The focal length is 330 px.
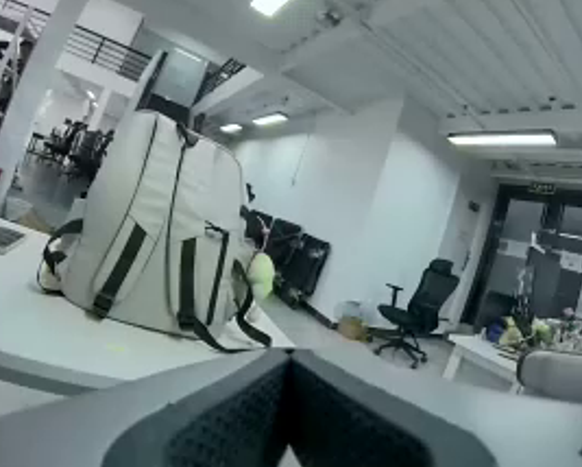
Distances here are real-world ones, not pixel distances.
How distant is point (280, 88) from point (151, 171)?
4.389 metres

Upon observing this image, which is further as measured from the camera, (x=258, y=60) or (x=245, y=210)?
(x=258, y=60)

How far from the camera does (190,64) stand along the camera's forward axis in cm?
478.4

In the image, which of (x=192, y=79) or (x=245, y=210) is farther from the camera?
(x=192, y=79)

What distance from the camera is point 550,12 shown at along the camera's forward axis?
5.281ft

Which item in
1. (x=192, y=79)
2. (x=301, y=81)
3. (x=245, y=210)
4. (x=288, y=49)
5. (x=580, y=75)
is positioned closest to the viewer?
(x=245, y=210)

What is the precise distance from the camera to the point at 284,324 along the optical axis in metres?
3.271

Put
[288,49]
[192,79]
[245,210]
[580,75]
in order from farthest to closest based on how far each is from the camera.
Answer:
[192,79]
[288,49]
[580,75]
[245,210]

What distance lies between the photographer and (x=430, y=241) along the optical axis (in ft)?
13.849

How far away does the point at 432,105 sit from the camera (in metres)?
3.715

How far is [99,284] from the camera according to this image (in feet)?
1.671

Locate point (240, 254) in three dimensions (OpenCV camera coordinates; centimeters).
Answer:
(-10.3, 4.3, 67.3)

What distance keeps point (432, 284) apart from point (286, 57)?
10.254ft

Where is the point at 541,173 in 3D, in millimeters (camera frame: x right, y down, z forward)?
(3618, -782, 4042)

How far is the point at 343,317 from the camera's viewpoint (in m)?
3.595

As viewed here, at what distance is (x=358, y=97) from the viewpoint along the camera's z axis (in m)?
4.126

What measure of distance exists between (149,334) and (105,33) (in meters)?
4.937

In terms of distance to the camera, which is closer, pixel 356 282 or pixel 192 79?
pixel 356 282

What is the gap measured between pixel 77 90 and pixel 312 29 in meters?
3.659

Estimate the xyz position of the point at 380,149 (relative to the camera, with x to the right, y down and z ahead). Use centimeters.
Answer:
(106.2, -98.2, 372.7)

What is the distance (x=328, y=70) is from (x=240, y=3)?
1.324 m

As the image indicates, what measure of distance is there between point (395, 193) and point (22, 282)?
374.9 cm

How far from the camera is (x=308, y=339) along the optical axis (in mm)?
3042
